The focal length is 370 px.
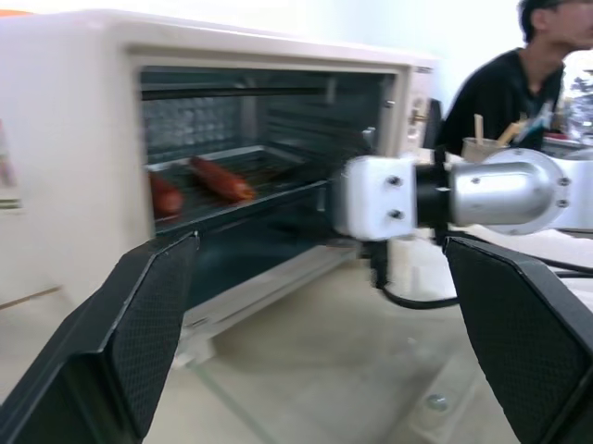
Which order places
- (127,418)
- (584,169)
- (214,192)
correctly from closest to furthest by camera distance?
(127,418), (584,169), (214,192)

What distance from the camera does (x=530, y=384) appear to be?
0.07 m

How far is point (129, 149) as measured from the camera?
172 millimetres

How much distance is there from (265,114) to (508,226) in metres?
0.34

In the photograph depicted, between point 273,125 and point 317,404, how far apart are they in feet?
1.17

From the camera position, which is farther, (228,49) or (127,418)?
(228,49)

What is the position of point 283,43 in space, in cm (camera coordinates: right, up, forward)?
(-0.7, 9.8, 19.7)

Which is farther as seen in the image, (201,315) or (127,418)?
(201,315)

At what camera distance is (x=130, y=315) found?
62mm

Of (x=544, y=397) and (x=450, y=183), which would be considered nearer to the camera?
(x=544, y=397)

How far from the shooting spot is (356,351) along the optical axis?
0.28 m

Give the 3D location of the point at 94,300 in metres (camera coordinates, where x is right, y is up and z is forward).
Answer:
(-0.036, -0.014, 0.064)

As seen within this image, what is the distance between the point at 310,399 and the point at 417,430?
68 millimetres

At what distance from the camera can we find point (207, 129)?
47.7cm

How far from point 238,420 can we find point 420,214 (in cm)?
17.4

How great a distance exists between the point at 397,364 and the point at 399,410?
3.8 cm

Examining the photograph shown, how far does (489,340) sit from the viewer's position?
79mm

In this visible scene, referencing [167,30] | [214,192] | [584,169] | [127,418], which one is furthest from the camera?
[214,192]

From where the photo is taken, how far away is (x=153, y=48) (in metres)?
0.16

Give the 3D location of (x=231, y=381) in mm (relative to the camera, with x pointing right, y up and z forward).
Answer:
(-45, -109, 250)

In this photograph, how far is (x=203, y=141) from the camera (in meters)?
0.48

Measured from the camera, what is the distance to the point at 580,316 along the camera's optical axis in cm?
6.2

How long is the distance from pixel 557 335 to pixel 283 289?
22.9cm
